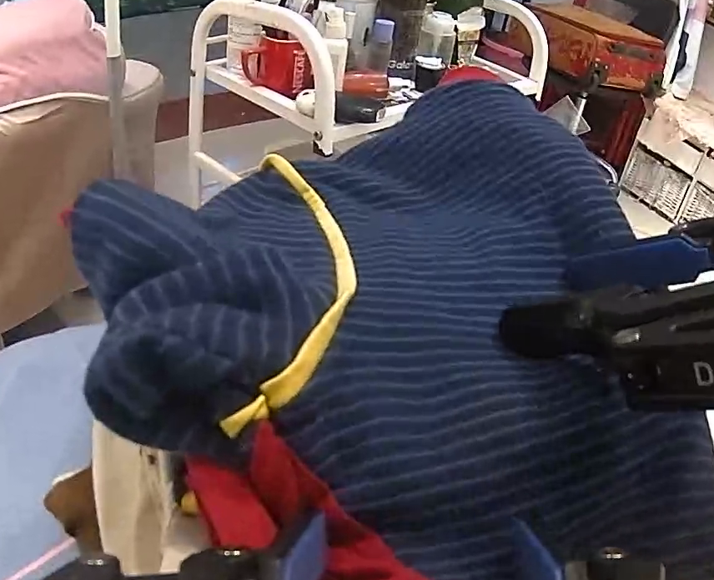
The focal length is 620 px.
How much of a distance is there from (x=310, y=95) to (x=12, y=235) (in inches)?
22.59

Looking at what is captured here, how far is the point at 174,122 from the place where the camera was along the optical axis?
181.7 cm

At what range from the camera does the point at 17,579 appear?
0.733 feet

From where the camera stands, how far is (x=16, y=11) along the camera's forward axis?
872mm

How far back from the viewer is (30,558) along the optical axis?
0.234 m

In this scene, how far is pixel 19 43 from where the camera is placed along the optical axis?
2.681 ft

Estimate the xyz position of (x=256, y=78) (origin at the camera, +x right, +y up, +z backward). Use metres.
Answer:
(-0.142, 0.293, -0.814)

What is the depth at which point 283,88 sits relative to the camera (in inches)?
31.62

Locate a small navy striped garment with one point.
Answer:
(453,306)

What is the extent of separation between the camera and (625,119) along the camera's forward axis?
192.5 cm

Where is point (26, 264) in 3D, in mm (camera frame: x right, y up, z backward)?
(-593, 62, -994)

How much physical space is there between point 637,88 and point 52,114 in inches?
66.82

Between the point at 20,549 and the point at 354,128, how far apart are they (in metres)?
0.616

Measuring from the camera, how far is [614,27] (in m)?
1.740

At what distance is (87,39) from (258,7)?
38.9 centimetres
